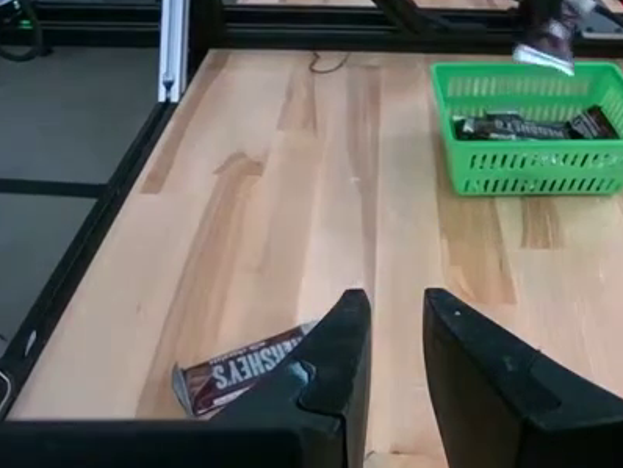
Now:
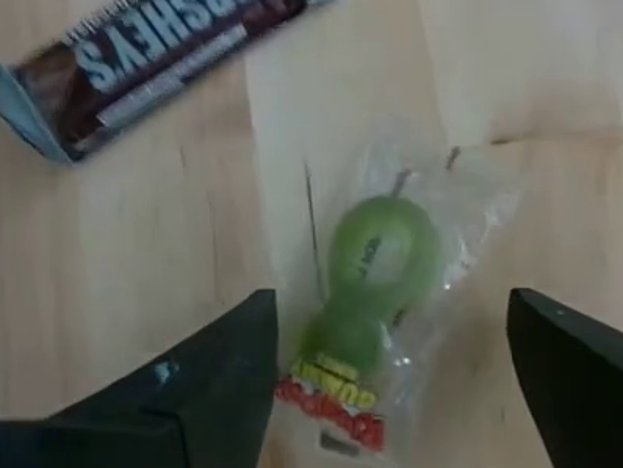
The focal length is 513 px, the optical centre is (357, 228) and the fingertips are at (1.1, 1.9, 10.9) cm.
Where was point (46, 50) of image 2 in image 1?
[199, 365]
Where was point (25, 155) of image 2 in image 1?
[177, 410]
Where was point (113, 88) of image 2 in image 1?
[225, 389]
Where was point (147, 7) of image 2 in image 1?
[250, 356]
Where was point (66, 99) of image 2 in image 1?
[202, 389]
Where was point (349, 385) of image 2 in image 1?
out of view
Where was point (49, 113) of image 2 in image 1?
[192, 393]
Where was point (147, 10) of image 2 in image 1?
[249, 357]
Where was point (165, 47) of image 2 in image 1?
[252, 375]
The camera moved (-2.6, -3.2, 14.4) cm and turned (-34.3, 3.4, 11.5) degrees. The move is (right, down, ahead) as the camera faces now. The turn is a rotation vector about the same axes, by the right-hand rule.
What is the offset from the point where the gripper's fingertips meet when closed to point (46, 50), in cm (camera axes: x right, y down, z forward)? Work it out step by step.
Same point in image 1: (199, 365)
Lens distortion: small
Without the rotation = (199, 365) rotated by (34.3, -3.4, -11.5) degrees = (163, 84)
Parallax in x = 163 - 46 = 117 px
Pixels from centre = 163 - 357 = -194 px
Depth = (focal length * move right - pixels from centre * move ahead) / parallax = (513 * (-2.6) - (-194) * 14.4) / 117 = (-1333.8 - (-2793.6)) / 117 = 1459.8 / 117 = 12.5 cm
Right of the camera = (x - centre x) * depth / focal length = (46 - 357) * 12.5 / 513 = -7.6 cm
Down from the camera = (y - centre y) * depth / focal length = (50 - 228) * 12.5 / 513 = -4.3 cm
Offset = (right, down, depth) - fingertips = (-7.6, -4.3, 12.5) - (1.1, 1.9, 10.9) = (-8.7, -6.2, 1.6) cm
Between the fingers? no
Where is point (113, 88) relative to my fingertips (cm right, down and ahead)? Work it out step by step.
Same point in image 1: (225, 389)
Lens distortion: small
Without the rotation = (225, 389) rotated by (34.3, -3.4, -11.5) degrees = (197, 101)
Parallax in x = 197 - 113 = 84 px
Pixels from centre = 197 - 357 = -160 px
Depth = (focal length * move right - pixels from centre * move ahead) / parallax = (513 * (-2.6) - (-160) * 14.4) / 84 = (-1333.8 - (-2304)) / 84 = 970.2 / 84 = 11.6 cm
Right of the camera = (x - centre x) * depth / focal length = (113 - 357) * 11.6 / 513 = -5.5 cm
Down from the camera = (y - centre y) * depth / focal length = (88 - 228) * 11.6 / 513 = -3.2 cm
Offset = (right, down, depth) - fingertips = (-5.5, -3.2, 11.6) - (1.1, 1.9, 10.9) = (-6.6, -5.1, 0.7) cm
Between the fingers? no
